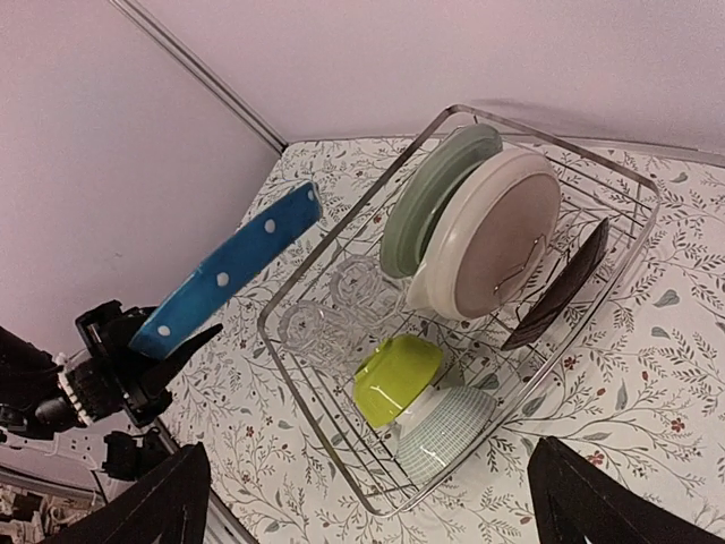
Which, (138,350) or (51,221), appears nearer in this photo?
(138,350)

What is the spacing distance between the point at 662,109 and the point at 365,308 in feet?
1.492

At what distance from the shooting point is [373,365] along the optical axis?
1.230ft

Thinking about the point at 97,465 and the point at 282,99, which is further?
the point at 282,99

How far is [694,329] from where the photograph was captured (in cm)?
29.5

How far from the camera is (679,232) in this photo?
1.126ft

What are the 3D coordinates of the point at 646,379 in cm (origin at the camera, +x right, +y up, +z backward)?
(28.5, -11.0, -30.8)

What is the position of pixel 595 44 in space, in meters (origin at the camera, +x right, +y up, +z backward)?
(0.267, 0.259, -0.338)

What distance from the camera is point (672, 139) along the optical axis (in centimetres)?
38.8

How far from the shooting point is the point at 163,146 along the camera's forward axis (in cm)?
73.9

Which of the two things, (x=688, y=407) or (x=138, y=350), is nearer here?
(x=138, y=350)

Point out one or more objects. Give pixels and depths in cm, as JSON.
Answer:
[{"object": "dark red plate", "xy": [560, 285], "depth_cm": 26.4}, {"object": "rack", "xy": [315, 416], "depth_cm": 50.8}, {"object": "pale bowl", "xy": [446, 431], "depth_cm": 29.6}, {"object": "pale green plate", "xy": [436, 192], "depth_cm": 33.1}, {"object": "white plate", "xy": [493, 232], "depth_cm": 30.7}, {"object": "yellow-green bowl", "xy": [397, 379], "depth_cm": 35.7}]

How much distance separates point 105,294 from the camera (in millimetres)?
699

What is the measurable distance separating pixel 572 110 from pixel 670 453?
441 mm

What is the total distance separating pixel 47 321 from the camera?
604 millimetres

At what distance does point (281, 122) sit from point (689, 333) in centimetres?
87.3

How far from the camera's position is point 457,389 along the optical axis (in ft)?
1.099

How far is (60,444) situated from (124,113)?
25.30 inches
